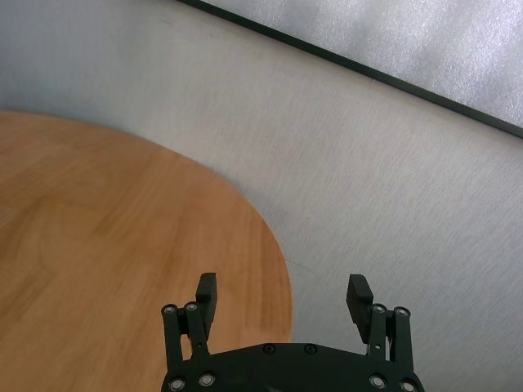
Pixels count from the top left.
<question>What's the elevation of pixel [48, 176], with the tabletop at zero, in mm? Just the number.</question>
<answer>0</answer>
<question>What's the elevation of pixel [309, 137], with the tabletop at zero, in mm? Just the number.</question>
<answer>119</answer>
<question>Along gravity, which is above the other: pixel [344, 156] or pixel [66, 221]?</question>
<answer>pixel [344, 156]</answer>
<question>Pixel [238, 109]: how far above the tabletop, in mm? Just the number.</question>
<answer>118</answer>
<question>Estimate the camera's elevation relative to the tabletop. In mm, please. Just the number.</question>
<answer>252</answer>
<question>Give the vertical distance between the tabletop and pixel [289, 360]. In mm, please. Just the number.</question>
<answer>163</answer>
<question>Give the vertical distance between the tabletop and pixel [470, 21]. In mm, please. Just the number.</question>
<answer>336</answer>
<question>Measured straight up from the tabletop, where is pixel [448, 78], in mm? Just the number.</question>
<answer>271</answer>
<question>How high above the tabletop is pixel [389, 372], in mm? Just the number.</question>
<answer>174</answer>
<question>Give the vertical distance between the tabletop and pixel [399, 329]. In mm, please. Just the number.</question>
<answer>168</answer>
